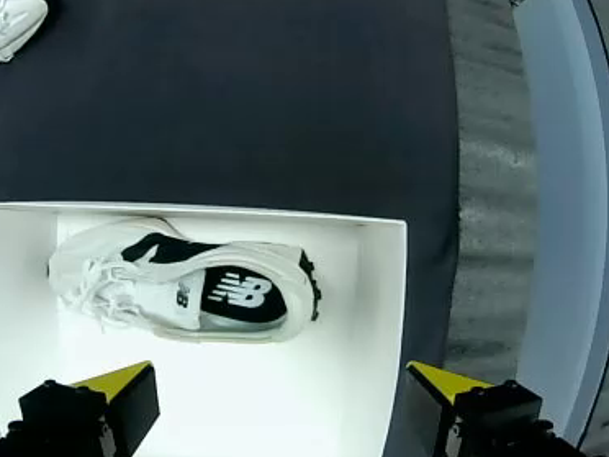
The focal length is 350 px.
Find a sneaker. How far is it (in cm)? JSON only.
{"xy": [130, 274], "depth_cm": 29.1}
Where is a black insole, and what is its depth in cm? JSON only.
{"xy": [236, 294], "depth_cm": 32.7}
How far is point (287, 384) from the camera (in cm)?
36.5
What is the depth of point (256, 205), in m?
0.366
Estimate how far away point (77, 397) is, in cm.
7.3
